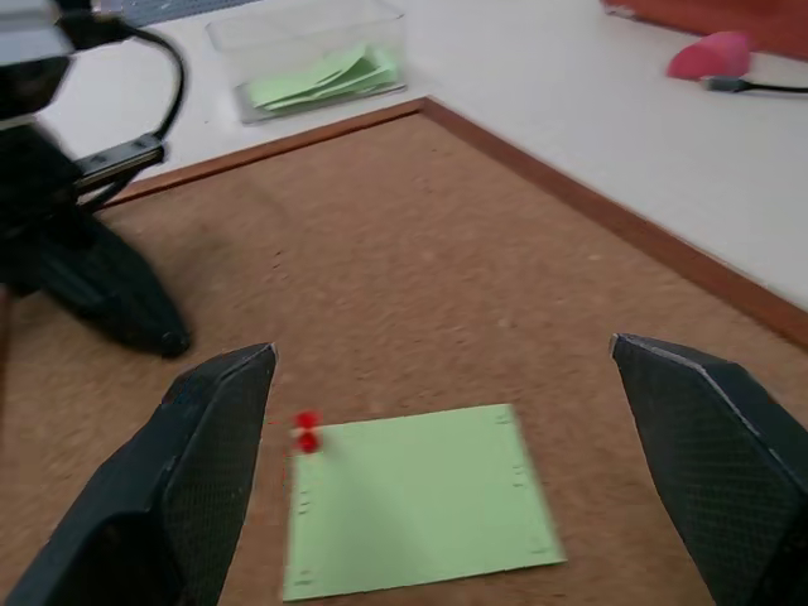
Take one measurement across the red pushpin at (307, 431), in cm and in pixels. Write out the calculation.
Physical size ≈ 1.3 cm
Opposite edges: (306, 411), (308, 452)
Apparent size = sqrt((308 - 306)^2 + (452 - 411)^2) = 41 px
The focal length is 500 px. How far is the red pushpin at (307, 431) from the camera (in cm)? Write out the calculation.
Distance = focal length * physical size / apparent size = 500 * 1.3 / 41 = 15.9 cm
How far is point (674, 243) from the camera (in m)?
0.218
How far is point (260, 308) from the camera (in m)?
0.209
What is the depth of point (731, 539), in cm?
6.7
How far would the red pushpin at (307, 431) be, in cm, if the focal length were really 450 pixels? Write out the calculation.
Distance = focal length * physical size / apparent size = 450 * 1.3 / 41 = 14.3 cm
